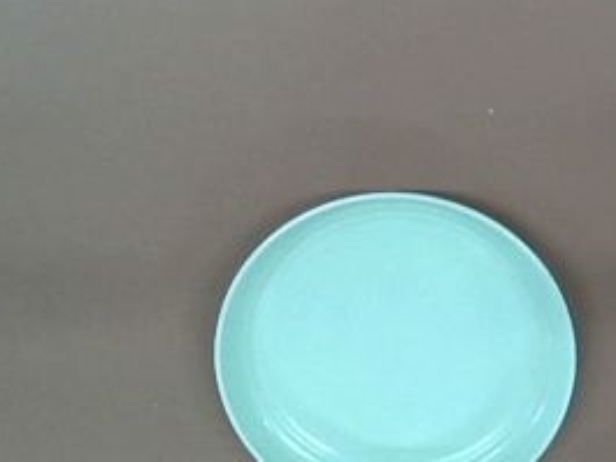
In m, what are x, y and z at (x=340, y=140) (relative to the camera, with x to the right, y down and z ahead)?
(0.019, -0.049, 0.489)

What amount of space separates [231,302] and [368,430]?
11.4 cm

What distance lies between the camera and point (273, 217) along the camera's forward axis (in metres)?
0.509

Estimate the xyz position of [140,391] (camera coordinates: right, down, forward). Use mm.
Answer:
(-96, 94, 557)

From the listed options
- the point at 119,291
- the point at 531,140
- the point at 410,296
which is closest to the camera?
the point at 531,140

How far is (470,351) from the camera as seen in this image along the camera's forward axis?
0.509 meters

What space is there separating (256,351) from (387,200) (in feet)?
0.396

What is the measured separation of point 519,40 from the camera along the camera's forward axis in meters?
0.456

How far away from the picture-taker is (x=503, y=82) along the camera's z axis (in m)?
0.465

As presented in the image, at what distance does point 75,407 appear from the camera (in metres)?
0.567

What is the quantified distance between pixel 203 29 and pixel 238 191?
0.292ft

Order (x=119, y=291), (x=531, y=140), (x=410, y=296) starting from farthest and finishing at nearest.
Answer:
(x=119, y=291), (x=410, y=296), (x=531, y=140)

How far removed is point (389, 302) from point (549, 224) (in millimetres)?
100

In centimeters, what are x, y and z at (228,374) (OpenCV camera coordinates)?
(-4.2, 8.0, 51.8)

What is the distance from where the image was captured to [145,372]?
1.813 ft

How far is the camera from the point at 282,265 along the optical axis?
0.508 metres

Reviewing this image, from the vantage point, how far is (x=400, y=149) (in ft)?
1.591

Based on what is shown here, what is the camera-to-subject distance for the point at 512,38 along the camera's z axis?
45.7 centimetres

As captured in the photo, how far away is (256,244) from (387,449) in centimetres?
14.4

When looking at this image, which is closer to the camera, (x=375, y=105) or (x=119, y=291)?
(x=375, y=105)

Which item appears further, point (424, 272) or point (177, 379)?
point (177, 379)

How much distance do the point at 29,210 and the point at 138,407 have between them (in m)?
0.132

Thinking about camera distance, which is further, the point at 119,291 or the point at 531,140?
the point at 119,291
